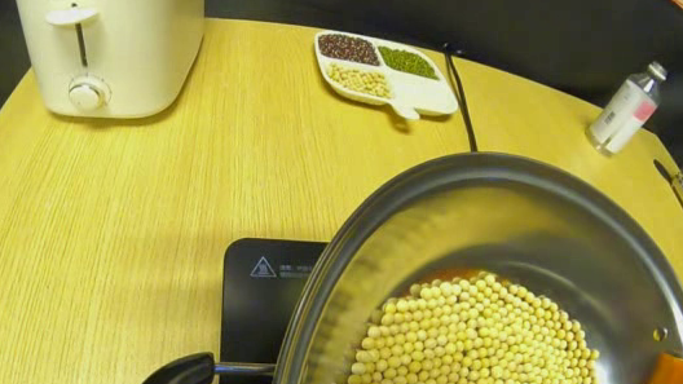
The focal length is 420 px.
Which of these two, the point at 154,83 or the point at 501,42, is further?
the point at 501,42

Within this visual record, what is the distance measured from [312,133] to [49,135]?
0.24 metres

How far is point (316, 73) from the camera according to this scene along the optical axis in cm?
45.1

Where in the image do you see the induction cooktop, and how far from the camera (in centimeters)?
(261, 279), 20.3 centimeters

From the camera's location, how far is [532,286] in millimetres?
236

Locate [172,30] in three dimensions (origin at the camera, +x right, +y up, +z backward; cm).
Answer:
(-12.0, 14.9, -28.4)

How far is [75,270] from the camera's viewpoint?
0.22m

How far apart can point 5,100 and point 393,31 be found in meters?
0.51

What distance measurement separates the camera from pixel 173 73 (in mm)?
317

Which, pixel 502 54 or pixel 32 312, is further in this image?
pixel 502 54

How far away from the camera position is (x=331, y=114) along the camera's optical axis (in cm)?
40.4

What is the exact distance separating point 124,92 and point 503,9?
20.63 inches

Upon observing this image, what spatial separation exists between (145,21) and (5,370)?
0.28 metres

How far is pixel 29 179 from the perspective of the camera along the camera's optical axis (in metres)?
0.26

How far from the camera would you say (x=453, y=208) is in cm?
19.7

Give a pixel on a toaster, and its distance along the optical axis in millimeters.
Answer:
[109,22], 235 millimeters

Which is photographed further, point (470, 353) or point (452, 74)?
point (452, 74)

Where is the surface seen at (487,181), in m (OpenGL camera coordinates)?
(0.070, 0.008, -0.190)

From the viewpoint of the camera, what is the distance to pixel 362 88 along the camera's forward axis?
42.8 centimetres
